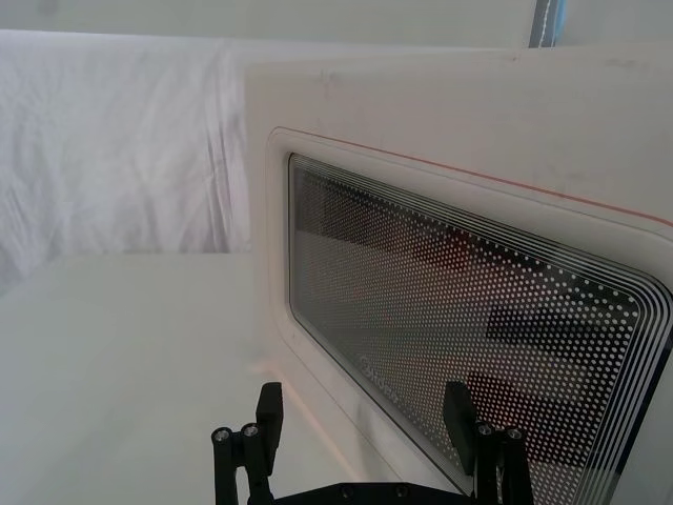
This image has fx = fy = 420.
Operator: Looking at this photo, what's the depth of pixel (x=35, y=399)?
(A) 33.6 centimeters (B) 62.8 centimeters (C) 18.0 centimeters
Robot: (A) 33.6 centimeters
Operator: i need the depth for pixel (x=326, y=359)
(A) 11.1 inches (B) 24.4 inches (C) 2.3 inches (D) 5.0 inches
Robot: (A) 11.1 inches
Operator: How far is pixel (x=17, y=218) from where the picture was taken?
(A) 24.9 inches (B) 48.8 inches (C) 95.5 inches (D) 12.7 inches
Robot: (A) 24.9 inches
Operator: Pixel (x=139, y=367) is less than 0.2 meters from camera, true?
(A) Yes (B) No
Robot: (B) No
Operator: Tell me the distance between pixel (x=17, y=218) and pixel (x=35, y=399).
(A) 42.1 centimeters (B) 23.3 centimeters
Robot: (A) 42.1 centimeters
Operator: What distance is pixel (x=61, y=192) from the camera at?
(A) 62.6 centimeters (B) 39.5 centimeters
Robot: (A) 62.6 centimeters
